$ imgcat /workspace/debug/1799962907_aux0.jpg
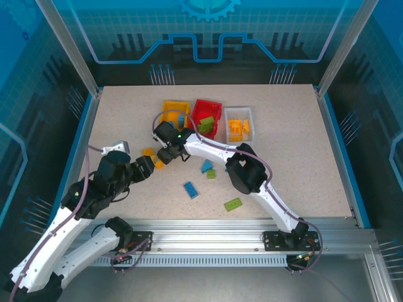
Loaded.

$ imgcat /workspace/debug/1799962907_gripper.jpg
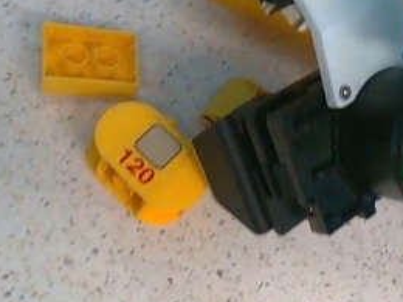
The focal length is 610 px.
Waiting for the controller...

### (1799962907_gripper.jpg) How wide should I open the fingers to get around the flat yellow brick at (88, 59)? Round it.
About 2 inches, judging by the image.

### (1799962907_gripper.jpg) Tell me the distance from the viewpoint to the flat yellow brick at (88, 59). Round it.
Around 12 inches.

